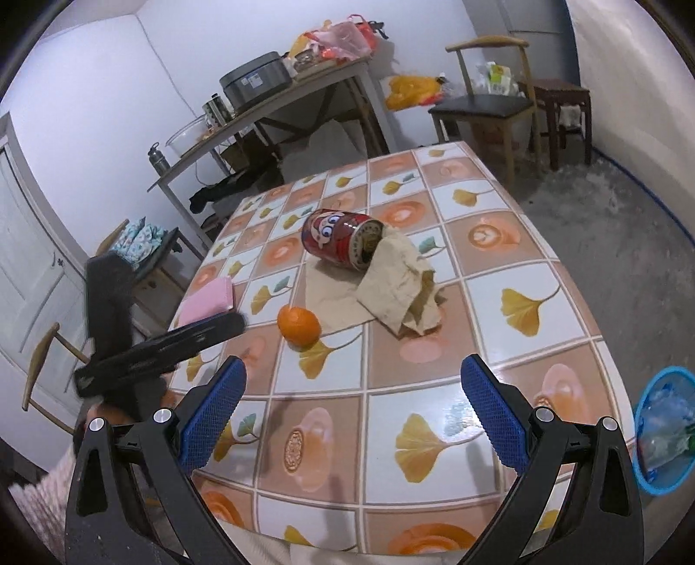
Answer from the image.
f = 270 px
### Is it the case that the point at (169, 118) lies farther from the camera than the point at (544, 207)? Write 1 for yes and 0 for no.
1

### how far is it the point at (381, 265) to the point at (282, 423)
167 mm

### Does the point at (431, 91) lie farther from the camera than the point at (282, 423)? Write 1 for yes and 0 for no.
1

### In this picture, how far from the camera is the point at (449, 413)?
Approximately 154 mm.

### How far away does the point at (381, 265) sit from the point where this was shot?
Depth: 247 mm.

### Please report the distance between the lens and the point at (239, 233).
The camera is 528 mm from the point at (239, 233).

